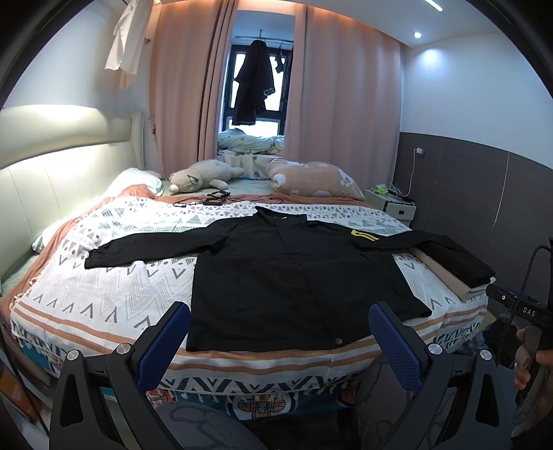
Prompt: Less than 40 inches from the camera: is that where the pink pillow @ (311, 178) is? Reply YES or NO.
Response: NO.

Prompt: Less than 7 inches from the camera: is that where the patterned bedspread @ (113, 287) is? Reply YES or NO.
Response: NO.

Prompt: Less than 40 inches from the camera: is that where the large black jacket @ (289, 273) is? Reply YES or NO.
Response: YES.

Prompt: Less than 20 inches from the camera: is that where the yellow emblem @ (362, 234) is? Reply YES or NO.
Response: NO.

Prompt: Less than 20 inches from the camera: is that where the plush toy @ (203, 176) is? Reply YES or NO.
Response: NO.

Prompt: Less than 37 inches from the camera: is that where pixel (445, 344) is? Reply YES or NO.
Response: YES.

